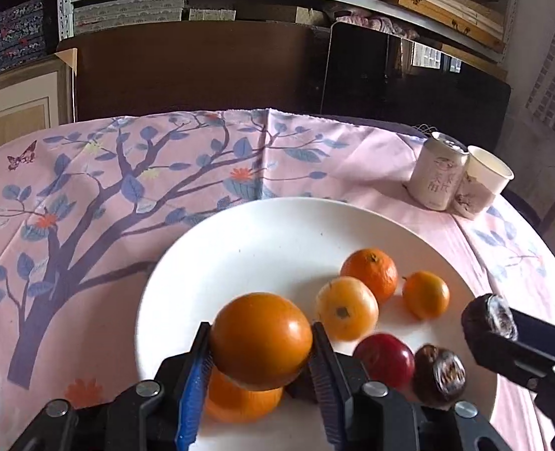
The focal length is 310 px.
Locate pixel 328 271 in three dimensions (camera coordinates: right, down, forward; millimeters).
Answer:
(43, 38, 255)

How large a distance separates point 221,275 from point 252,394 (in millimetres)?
110

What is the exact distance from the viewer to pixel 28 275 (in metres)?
0.204

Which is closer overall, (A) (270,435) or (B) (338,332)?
(A) (270,435)

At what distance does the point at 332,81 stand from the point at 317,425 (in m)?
1.045

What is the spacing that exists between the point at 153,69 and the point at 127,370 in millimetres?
1000

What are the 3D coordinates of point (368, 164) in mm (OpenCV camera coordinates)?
(133, -90, 432)

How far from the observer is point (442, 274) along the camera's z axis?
0.244 m

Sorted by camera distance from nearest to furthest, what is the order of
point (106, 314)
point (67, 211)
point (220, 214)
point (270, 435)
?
point (270, 435) < point (106, 314) < point (220, 214) < point (67, 211)

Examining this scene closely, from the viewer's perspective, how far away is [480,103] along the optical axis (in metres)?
1.109

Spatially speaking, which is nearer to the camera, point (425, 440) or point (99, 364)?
point (425, 440)

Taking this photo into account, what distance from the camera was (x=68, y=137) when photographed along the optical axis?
38.4 centimetres

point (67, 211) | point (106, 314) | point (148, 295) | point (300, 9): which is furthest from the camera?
point (300, 9)

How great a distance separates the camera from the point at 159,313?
17.5cm

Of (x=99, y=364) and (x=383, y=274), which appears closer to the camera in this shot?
(x=99, y=364)

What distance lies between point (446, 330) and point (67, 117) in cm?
112.8

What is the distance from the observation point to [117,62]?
2.725 ft

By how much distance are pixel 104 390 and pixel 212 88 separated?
1010 mm

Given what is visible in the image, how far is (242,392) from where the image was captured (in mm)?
130

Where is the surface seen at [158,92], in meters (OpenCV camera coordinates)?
(-0.397, -0.464, 0.929)

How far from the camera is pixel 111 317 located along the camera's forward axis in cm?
19.3

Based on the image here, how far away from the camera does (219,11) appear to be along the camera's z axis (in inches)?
34.35

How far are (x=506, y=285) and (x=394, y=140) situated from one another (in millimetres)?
331
